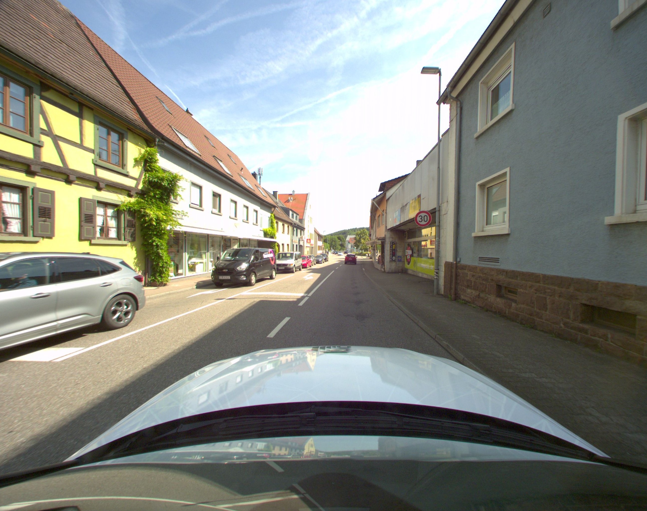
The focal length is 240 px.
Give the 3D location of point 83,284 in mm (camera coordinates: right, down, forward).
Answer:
(-4520, 562, 4485)

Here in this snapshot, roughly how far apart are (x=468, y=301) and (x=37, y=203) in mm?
12889

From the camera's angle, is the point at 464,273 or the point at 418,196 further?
the point at 418,196

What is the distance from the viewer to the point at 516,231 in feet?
17.5

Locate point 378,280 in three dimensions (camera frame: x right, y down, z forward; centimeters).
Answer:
(300, 158, 1450)

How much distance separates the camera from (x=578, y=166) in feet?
13.0

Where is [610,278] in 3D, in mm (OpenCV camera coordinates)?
(4065, 347, 3482)

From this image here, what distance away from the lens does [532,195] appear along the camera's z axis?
4.93 meters

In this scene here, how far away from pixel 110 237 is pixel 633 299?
546 inches

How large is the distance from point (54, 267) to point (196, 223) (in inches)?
405

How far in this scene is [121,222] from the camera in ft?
31.5

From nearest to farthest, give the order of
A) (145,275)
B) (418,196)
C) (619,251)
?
(619,251) → (145,275) → (418,196)

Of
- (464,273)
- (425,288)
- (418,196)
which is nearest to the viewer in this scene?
(464,273)

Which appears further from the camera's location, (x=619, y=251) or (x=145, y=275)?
(x=145, y=275)

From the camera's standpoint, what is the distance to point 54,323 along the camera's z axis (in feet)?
13.1

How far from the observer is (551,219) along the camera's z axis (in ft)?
14.6

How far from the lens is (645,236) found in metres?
3.08

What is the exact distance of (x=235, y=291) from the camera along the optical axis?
10436mm

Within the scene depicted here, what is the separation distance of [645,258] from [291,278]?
14.5 m

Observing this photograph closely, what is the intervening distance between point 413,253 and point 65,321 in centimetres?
1741

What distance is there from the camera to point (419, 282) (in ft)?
42.3

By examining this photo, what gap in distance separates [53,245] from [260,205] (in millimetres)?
17181
